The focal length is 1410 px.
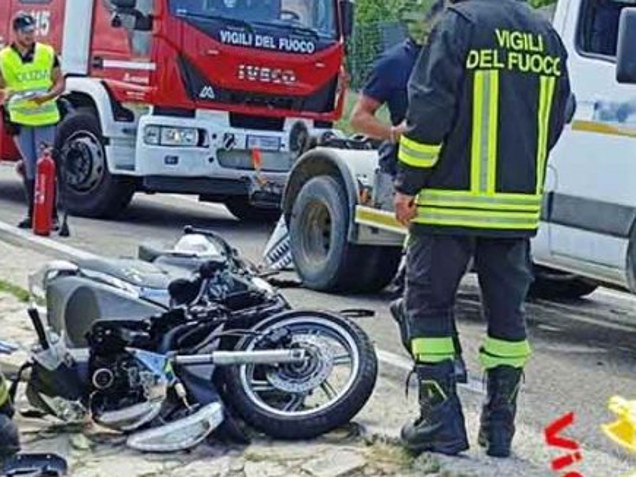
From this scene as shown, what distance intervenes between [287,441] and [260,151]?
7.64m

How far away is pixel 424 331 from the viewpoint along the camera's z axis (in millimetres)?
5338

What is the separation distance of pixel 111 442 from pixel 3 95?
7171 millimetres

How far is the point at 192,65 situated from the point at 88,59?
1.24m

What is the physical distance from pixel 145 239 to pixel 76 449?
647 centimetres

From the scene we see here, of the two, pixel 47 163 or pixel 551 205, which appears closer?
pixel 551 205

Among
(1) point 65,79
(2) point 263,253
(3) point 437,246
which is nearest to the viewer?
(3) point 437,246

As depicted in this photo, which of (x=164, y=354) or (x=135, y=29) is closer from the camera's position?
(x=164, y=354)

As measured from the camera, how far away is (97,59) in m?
13.0

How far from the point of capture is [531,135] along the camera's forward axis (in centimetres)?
527

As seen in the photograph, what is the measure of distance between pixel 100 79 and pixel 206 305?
744 cm

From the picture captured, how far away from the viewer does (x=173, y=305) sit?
18.9 ft

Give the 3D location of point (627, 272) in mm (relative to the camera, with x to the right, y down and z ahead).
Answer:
(1546, 171, 7083)

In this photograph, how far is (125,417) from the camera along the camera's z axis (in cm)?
558

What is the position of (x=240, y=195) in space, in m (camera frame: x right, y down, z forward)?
(-0.74, -0.41, 13.34)

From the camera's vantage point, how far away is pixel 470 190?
522 centimetres

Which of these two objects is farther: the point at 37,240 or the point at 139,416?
the point at 37,240

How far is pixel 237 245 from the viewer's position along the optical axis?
12.1m

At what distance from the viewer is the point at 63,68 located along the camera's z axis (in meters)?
13.1

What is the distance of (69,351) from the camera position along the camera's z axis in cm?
565

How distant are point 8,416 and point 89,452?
24.0 inches

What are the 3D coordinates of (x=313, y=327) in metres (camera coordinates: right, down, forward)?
(-0.02, 0.35, 5.66)

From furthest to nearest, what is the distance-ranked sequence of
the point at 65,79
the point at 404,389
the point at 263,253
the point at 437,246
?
the point at 65,79 → the point at 263,253 → the point at 404,389 → the point at 437,246
